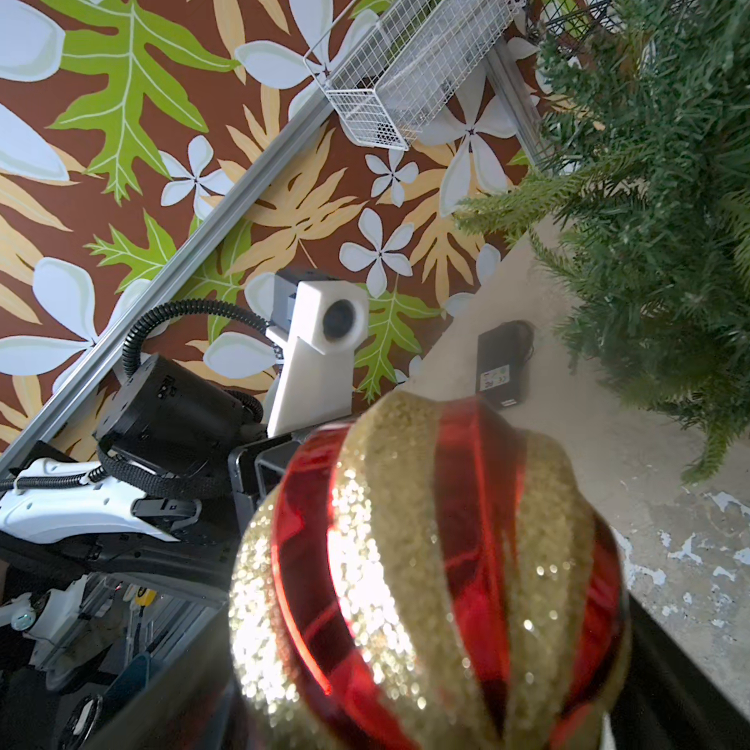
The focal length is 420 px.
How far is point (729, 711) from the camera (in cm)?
6.3
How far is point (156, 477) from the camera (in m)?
0.260
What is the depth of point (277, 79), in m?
0.606
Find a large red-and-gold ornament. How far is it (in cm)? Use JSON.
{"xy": [428, 597], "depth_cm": 5.9}
